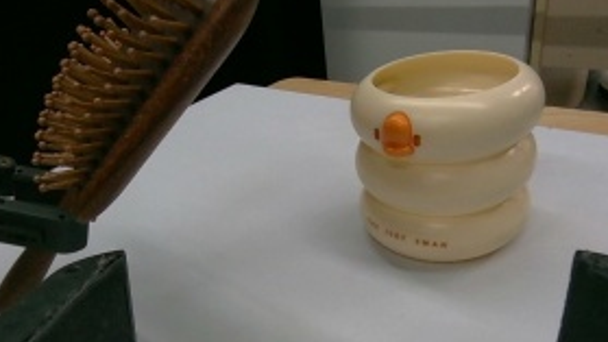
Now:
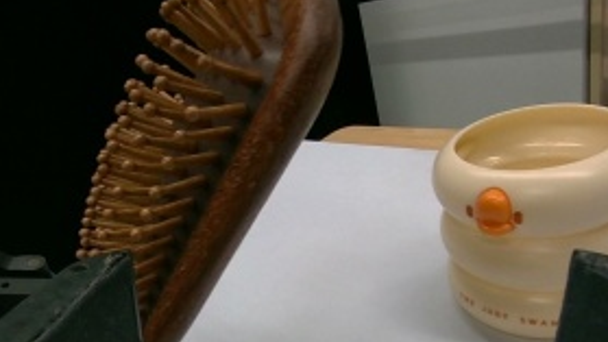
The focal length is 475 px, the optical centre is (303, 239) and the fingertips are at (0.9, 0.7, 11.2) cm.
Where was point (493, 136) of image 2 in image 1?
[412, 77]
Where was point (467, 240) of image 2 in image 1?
[376, 167]
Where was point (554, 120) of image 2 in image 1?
[465, 68]
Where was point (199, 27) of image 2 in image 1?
out of view
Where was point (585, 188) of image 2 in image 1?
[477, 118]
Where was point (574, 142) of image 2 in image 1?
[478, 86]
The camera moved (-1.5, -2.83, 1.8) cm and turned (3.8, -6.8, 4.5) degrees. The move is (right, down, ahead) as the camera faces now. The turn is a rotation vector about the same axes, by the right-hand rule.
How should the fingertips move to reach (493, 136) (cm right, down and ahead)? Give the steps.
Match in image 1: (412, 77)
Lens distortion: small
Corrected for the turn = (412, 77) rotated by (-3.8, 6.8, -4.5) degrees = (458, 96)
Disparity in y = 96 − 136 = -40 px
Pixels from centre = 96 − 239 = -143 px
Depth = (focal length × move down − pixels from centre × move ahead) ÷ disparity = (475 × (-2.83) − (-143) × 1.8) ÷ (-40) = (-1344.25 − (-257.4)) ÷ (-40) = -1086.85 ÷ (-40) = 27.2 cm
Right of the camera = (x − centre x) × depth ÷ focal length = (493 − 303) × 27.2 ÷ 475 = 10.9 cm
Down from the camera = (y − centre y) × depth ÷ focal length = (136 − 239) × 27.2 ÷ 475 = -5.9 cm
Offset = (right, down, depth) − fingertips = (10.9, -5.9, 27.2) − (0.9, 0.7, 11.2) = (10.0, -6.6, 16.0) cm
Between the fingers? no
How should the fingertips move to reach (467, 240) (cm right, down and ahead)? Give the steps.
Match in image 1: (376, 167)
Lens distortion: small
Corrected for the turn = (376, 167) rotated by (-3.8, 6.8, -4.5) degrees = (429, 190)
Disparity in y = 190 − 240 = -50 px
Pixels from centre = 190 − 239 = -49 px
Depth = (focal length × move down − pixels from centre × move ahead) ÷ disparity = (475 × (-2.83) − (-49) × 1.8) ÷ (-50) = (-1344.25 − (-88.2)) ÷ (-50) = -1256.05 ÷ (-50) = 25.1 cm
Right of the camera = (x − centre x) × depth ÷ focal length = (467 − 303) × 25.1 ÷ 475 = 8.7 cm
Down from the camera = (y − centre y) × depth ÷ focal length = (240 − 239) × 25.1 ÷ 475 = 0.1 cm
Offset = (right, down, depth) − fingertips = (8.7, 0.1, 25.1) − (0.9, 0.7, 11.2) = (7.8, -0.6, 13.9) cm
Between the fingers? no
